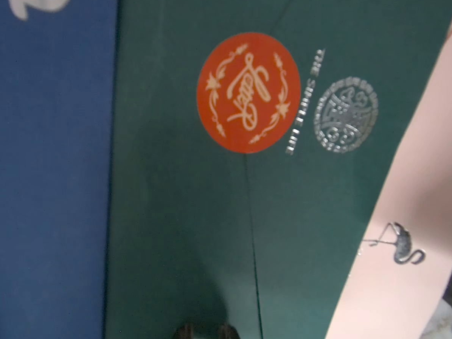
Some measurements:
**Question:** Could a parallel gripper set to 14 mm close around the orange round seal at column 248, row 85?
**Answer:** no

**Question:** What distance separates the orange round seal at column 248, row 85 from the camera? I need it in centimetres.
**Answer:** approximately 7.5 cm

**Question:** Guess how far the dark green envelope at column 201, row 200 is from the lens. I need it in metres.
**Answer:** approximately 0.081 m

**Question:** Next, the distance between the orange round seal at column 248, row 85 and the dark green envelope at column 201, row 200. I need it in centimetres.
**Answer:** approximately 3.5 cm

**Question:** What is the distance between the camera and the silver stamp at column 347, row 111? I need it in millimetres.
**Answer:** approximately 81 mm

